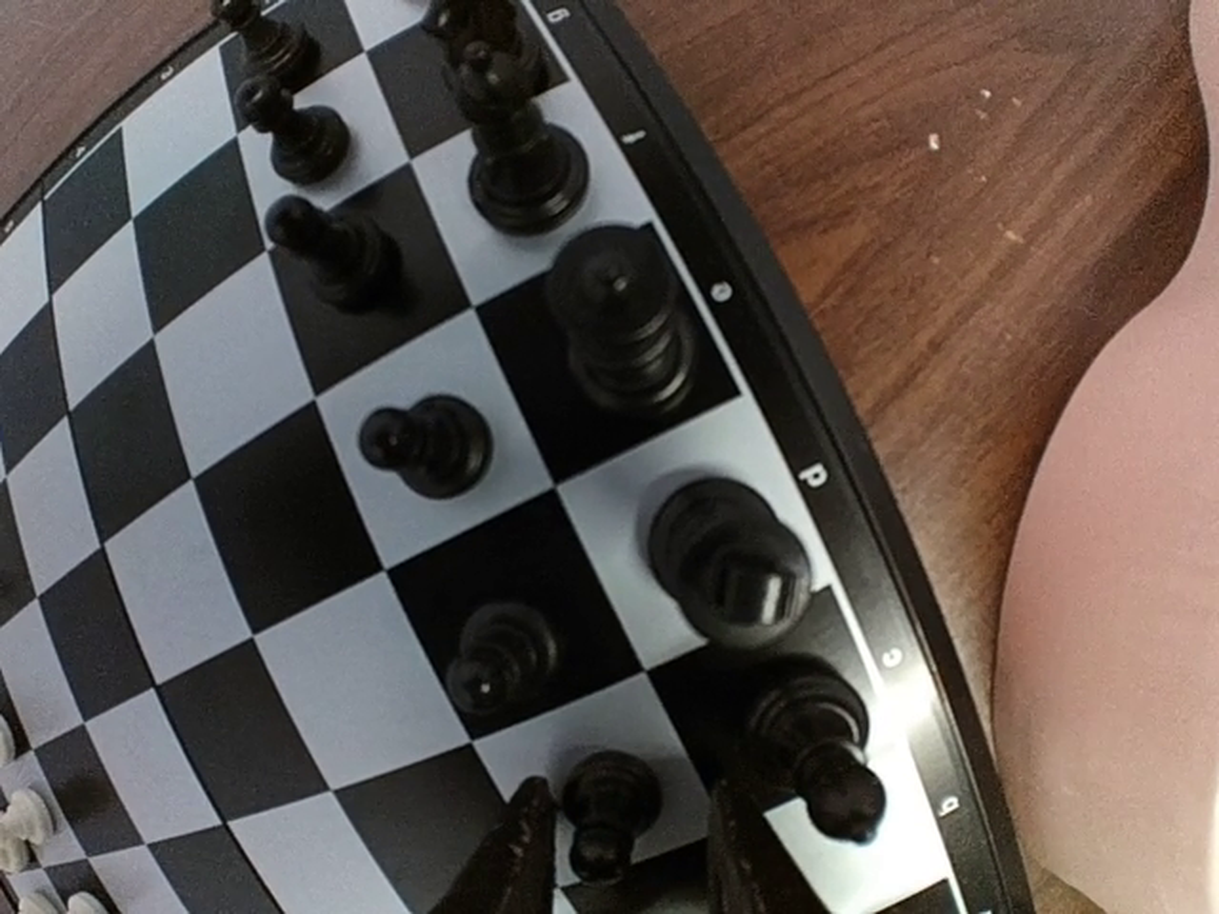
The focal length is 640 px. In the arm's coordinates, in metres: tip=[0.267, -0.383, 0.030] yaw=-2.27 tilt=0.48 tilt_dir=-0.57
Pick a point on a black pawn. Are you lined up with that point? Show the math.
Black pawn: at (612, 791)
Going straight down, the gripper lands at: (634, 806)
Offset right in the picture ≈ -0.003 m
Offset up in the picture ≈ 0.005 m
Picture right, in the arm's axes = (cos(yaw), sin(yaw)) = (cos(-2.27), sin(-2.27)) = (-0.644, -0.765)
Picture up, in the arm's axes = (-sin(yaw), cos(yaw)) = (0.765, -0.644)
Move = offset right × picture right + offset up × picture up = -0.003 × (-0.644, -0.765) + 0.005 × (0.765, -0.644) = (0.006, -0.001) m
Goal = tip + move = (0.267, -0.383) + (0.006, -0.001) = (0.273, -0.384) m
Distance to move = √(0.006² + (-0.001)²) = 0.006 m
Lined up (within 0.02 m)? 0.006 < 0.02, so yes
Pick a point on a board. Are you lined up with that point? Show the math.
Board: at (235, 608)
Going straight down, the gripper lands at: (634, 806)
Offset right in the picture ≈ -0.073 m
Offset up in the picture ≈ 0.028 m
Picture right, in the arm's axes = (cos(yaw), sin(yaw)) = (cos(-2.27), sin(-2.27)) = (-0.644, -0.765)
Picture up, in the arm's axes = (-sin(yaw), cos(yaw)) = (0.765, -0.644)
Move = offset right × picture right + offset up × picture up = -0.073 × (-0.644, -0.765) + 0.028 × (0.765, -0.644) = (0.068, 0.038) m
Goal = tip + move = (0.267, -0.383) + (0.068, 0.038) = (0.335, -0.345) m
Distance to move = √(0.068² + 0.038²) = 0.078 m
Lined up (within 0.02 m)? 0.078 ≥ 0.02, so no
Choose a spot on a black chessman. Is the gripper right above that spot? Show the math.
Black chessman: at (311, 138)
Going straight down, the gripper lands at: (634, 806)
Offset right in the picture ≈ -0.057 m
Offset up in the picture ≈ 0.111 m
Picture right, in the arm's axes = (cos(yaw), sin(yaw)) = (cos(-2.27), sin(-2.27)) = (-0.644, -0.765)
Picture up, in the arm's axes = (-sin(yaw), cos(yaw)) = (0.765, -0.644)
Move = offset right × picture right + offset up × picture up = -0.057 × (-0.644, -0.765) + 0.111 × (0.765, -0.644) = (0.122, -0.028) m
Goal = tip + move = (0.267, -0.383) + (0.122, -0.028) = (0.389, -0.411) m
Distance to move = √(0.122² + (-0.028)²) = 0.125 m
Lined up (within 0.02 m)? 0.125 ≥ 0.02, so no
